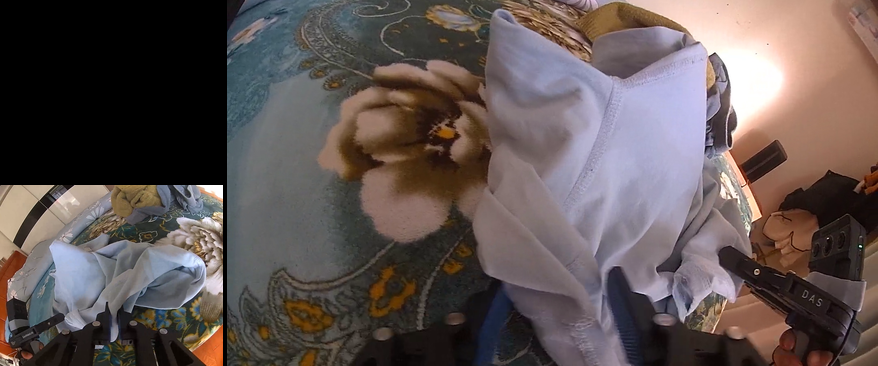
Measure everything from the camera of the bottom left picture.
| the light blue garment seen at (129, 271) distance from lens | 13 cm. |
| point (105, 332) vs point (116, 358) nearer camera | Point (105, 332). |
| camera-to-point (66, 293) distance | 20 cm. |
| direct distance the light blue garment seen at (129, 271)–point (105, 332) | 8 cm. |
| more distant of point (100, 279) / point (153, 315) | Point (100, 279). |
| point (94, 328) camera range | 7 cm. |
